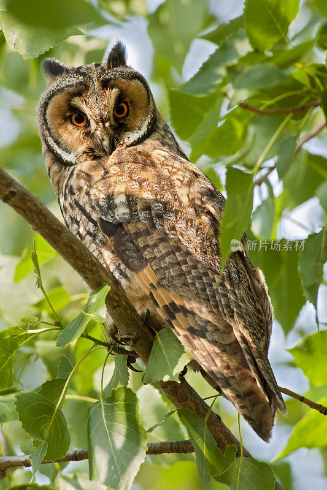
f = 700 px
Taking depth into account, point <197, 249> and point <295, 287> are 97 millimetres apart.
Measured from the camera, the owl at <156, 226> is 584 millimetres away.
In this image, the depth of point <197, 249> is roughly 573 millimetres.
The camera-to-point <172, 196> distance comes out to 603 millimetres.
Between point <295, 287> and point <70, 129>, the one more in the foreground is point <295, 287>.
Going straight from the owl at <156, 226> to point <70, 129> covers 204 millimetres.
